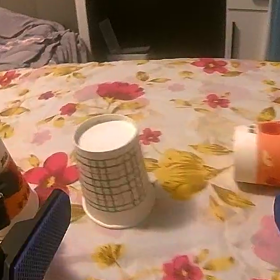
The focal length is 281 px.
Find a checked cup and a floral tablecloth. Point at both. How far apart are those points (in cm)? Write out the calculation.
Checked cup: at (114, 181), depth ≈ 20.4 cm
Floral tablecloth: at (172, 276), depth ≈ 18.3 cm
Offset across the image ≈ 8.2 cm
Depth offset = 20.4 − 18.3 = 2.1 cm
Total distance = √(offset across the image² + depth offset²) = √(8.2² + 2.1²) = 8.5 cm
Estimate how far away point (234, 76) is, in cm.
47.8
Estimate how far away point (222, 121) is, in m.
0.359
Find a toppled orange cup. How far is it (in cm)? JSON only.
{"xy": [279, 156], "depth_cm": 22.3}
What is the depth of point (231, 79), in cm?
46.6
